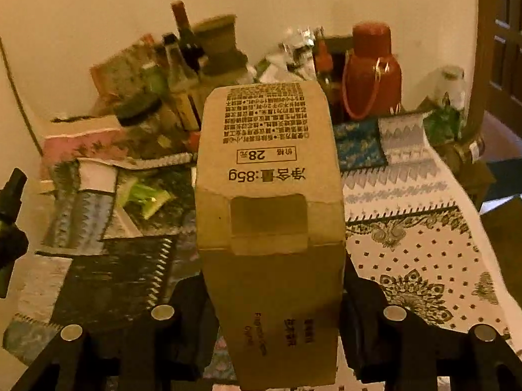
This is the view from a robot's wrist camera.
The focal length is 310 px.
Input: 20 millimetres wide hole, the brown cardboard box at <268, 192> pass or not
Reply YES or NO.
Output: NO
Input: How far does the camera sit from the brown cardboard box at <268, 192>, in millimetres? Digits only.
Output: 78
